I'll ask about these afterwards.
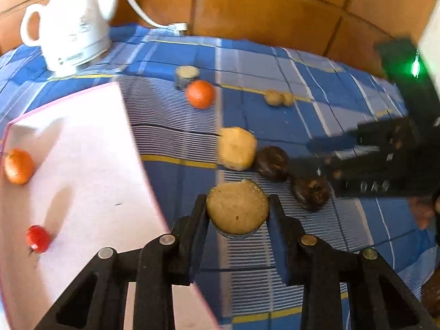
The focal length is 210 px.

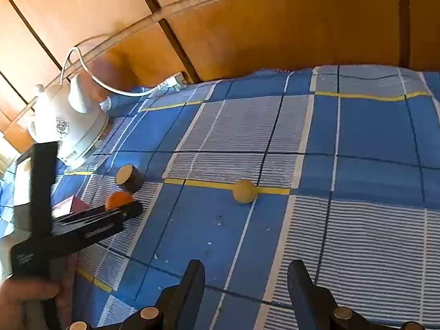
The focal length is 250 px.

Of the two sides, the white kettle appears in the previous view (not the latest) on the left.
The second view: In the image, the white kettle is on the left.
